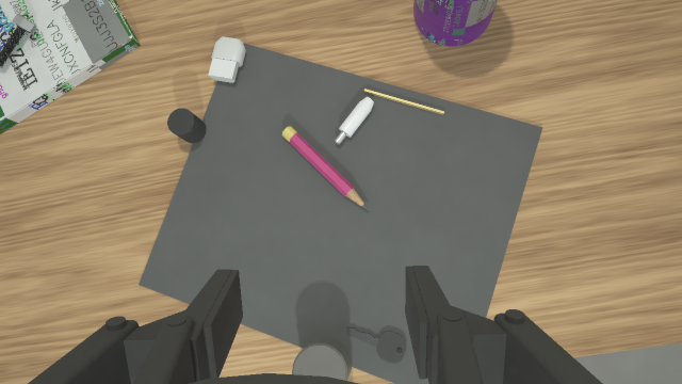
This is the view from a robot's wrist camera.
Sideways adjustment for the book (centimetres)?

left by 25.6 centimeters

camera image wise should i go up or down to be aiming at the cylinder seen at 324,360

down

Which is closer to the manipulator's fingertips, the bolt or the cap?

the cap

Is the pencil on the gripper's line, within 4 centimeters? Answer yes or no.

yes

If we only count the gripper's forward direction, how far is the plug seen at 227,59 from the fingertips (centimetres)?

28.9 centimeters

In the photo, does the plug seen at 355,120 appear to the left of the hand? Answer yes or no.

no

